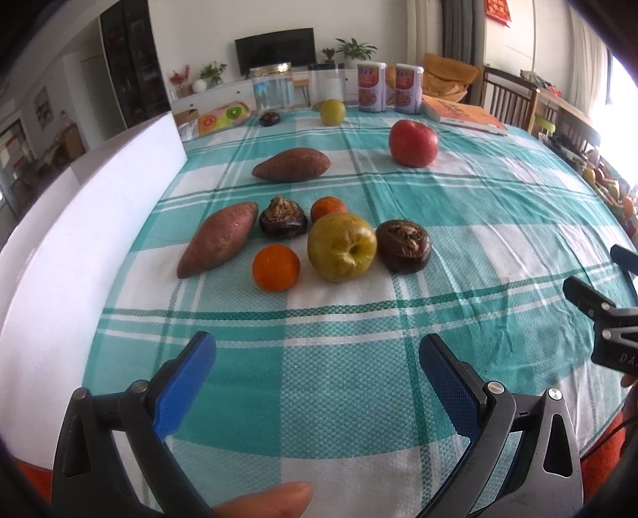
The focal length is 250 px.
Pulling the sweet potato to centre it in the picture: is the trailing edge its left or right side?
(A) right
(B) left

(B) left

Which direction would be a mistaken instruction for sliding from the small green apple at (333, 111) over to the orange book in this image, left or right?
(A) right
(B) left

(B) left

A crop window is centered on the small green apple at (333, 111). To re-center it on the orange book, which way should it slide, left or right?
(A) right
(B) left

(A) right

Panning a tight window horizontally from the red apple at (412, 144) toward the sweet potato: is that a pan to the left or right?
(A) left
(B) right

(A) left

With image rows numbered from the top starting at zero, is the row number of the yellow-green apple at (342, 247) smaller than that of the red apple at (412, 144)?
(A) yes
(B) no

(B) no

